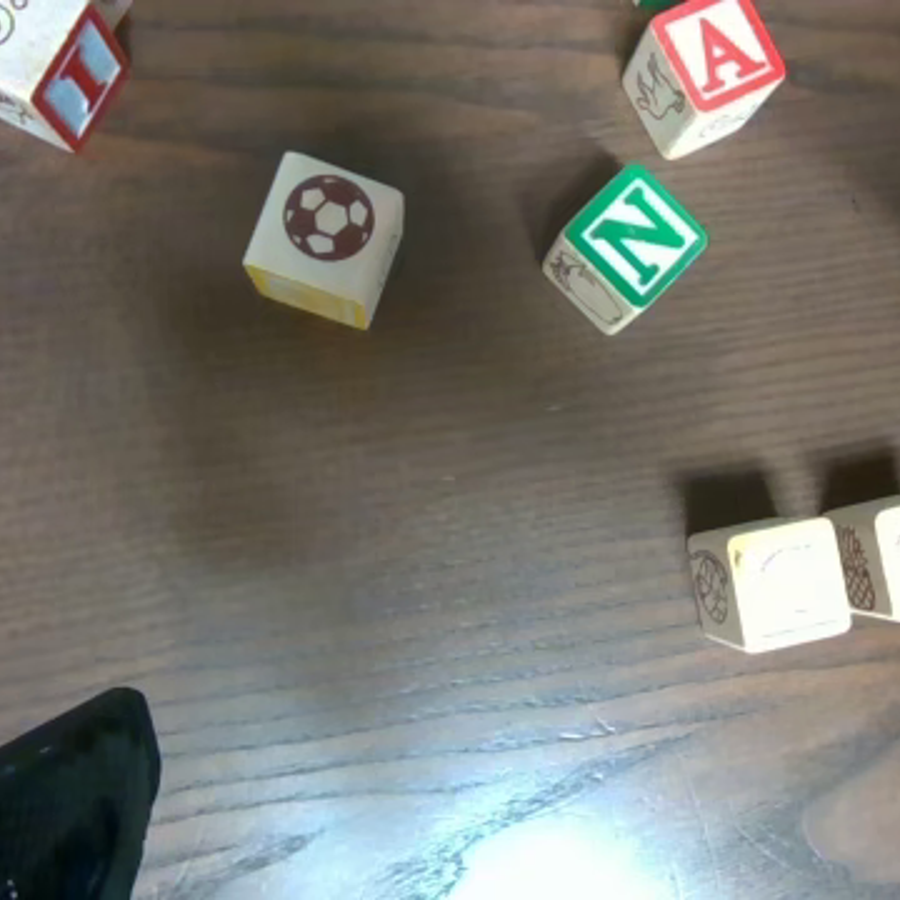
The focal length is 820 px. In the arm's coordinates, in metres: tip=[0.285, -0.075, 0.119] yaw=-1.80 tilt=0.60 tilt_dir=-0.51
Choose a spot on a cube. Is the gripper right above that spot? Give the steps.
Cube: pixel (326, 238)
Where the gripper would land: (447, 630)
Offset right in the picture ≈ -0.033 m
Offset up in the picture ≈ 0.095 m
Picture right, in the arm's axes = (cos(yaw), sin(yaw)) = (cos(-1.80), sin(-1.80)) = (-0.227, -0.974)
Picture up, in the arm's axes = (-sin(yaw), cos(yaw)) = (0.974, -0.227)
Move = offset right · picture right + offset up · picture up = -0.033 · (-0.227, -0.974) + 0.095 · (0.974, -0.227) = (0.100, 0.011) m
New position = tip + move = (0.285, -0.075) + (0.100, 0.011) = (0.385, -0.064) m
Distance to move = √(0.100² + 0.011²) = 0.101 m
Lined up (within 0.02 m)? 0.101 ≥ 0.02, so no
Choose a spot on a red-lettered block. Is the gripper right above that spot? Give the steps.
Red-lettered block: pixel (26, 53)
Where the gripper would land: (447, 630)
Offset right in the picture ≈ -0.102 m
Offset up in the picture ≈ 0.134 m
Picture right, in the arm's axes = (cos(yaw), sin(yaw)) = (cos(-1.80), sin(-1.80)) = (-0.227, -0.974)
Picture up, in the arm's axes = (-sin(yaw), cos(yaw)) = (0.974, -0.227)
Move = offset right · picture right + offset up · picture up = -0.102 · (-0.227, -0.974) + 0.134 · (0.974, -0.227) = (0.154, 0.069) m
New position = tip + move = (0.285, -0.075) + (0.154, 0.069) = (0.439, -0.006) m
Distance to move = √(0.154² + 0.069²) = 0.169 m
Lined up (within 0.02 m)? 0.169 ≥ 0.02, so no
